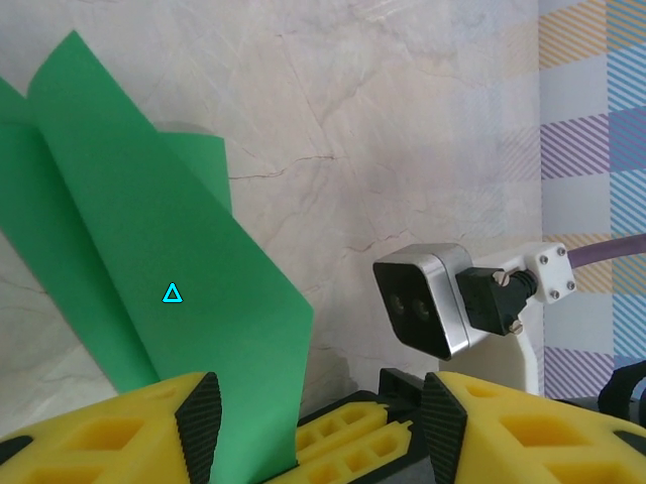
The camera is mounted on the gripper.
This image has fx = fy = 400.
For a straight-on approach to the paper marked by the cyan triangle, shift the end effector 0.042 m left and 0.011 m up.
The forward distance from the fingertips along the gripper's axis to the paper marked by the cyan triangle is 0.026 m.
